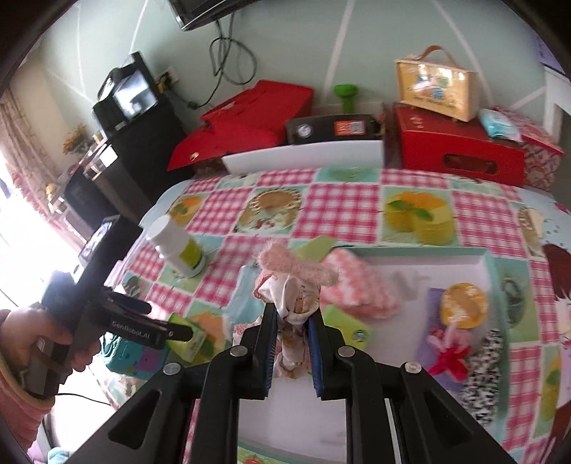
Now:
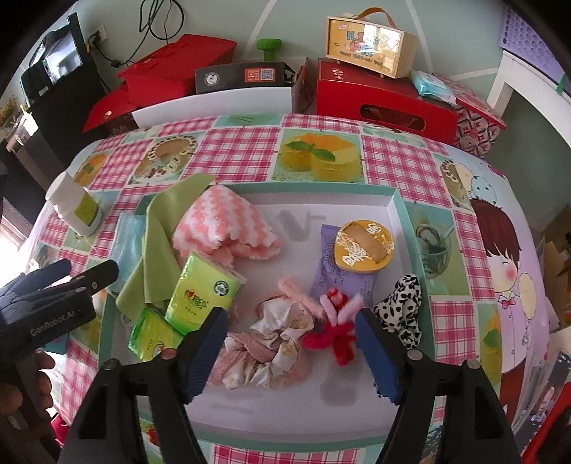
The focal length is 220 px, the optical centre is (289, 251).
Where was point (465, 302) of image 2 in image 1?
[535, 347]
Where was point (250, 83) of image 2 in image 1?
[342, 136]
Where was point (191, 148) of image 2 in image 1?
[297, 202]
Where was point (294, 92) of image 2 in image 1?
[383, 145]
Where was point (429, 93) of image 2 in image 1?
[498, 134]
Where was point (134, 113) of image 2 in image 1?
[225, 158]
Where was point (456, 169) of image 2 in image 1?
[530, 215]
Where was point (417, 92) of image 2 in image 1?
[487, 133]
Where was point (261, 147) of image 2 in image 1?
[365, 206]
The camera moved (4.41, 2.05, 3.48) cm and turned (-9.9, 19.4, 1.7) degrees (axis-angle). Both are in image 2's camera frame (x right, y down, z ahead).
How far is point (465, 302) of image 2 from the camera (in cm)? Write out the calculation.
Match in image 1: (535, 347)
Lens distortion: too large to triangulate
Depth by eye: about 17.1 cm
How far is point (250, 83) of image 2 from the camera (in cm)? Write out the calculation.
Match in image 1: (342, 136)
Lens distortion: too large to triangulate
Depth by eye: about 32.0 cm
